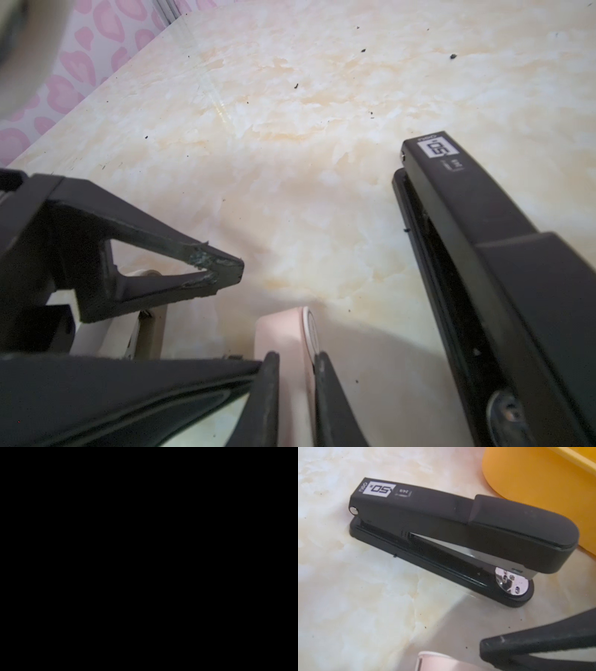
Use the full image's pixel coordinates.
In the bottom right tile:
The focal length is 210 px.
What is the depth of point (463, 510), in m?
0.13
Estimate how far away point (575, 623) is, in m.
0.09
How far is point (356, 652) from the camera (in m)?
0.13
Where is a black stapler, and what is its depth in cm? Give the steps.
Position in the image: (453, 527)
Endpoints: (350, 499), (559, 569)
Apparent span = √((559 − 350)² + (569 − 499)²) = 220 px
True span ≈ 14.0 cm
Depth = focal length × true span / apparent span = 210 × 14.0 / 220 = 13.4 cm
